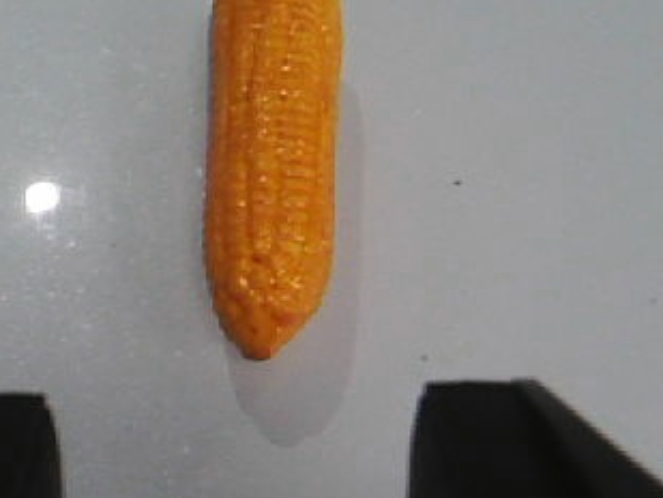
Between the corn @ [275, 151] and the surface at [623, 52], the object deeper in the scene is the surface at [623, 52].
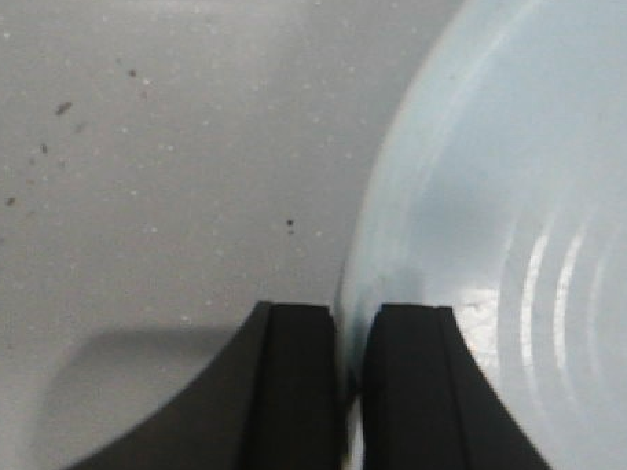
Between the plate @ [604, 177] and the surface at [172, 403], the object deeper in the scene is the plate @ [604, 177].
